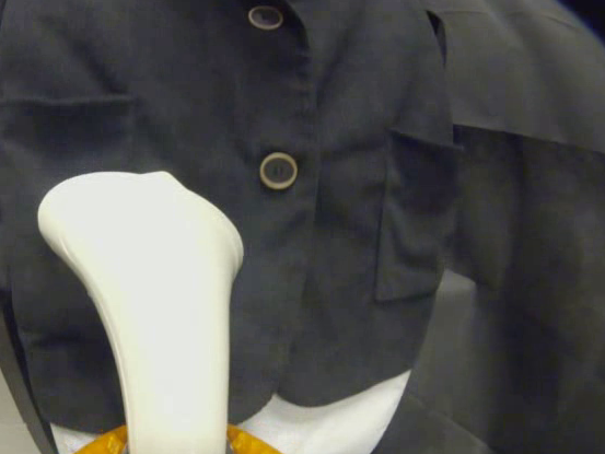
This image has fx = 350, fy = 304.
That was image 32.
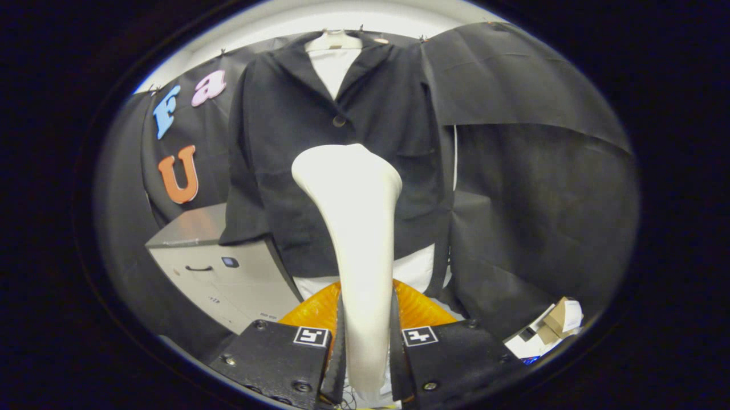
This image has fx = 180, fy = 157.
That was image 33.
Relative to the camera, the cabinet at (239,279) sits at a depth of 32.2 cm.
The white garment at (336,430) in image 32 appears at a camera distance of 26.1 cm.
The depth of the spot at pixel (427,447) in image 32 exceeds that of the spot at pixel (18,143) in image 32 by 65.4 cm.
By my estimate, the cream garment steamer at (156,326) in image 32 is 10.5 cm from the camera.
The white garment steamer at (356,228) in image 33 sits 12.1 cm from the camera.
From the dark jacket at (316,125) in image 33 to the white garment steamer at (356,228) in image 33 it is 23.5 cm.
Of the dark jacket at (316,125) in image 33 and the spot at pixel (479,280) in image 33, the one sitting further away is the spot at pixel (479,280) in image 33.
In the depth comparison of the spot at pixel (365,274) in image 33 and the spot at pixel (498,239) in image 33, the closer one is the spot at pixel (365,274) in image 33.
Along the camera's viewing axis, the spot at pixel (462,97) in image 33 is 61.3 cm out.
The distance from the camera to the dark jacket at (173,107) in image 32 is 16.9 cm.
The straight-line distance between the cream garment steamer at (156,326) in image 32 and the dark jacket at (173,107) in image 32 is 13.0 cm.
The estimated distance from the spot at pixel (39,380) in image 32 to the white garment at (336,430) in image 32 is 24.6 cm.
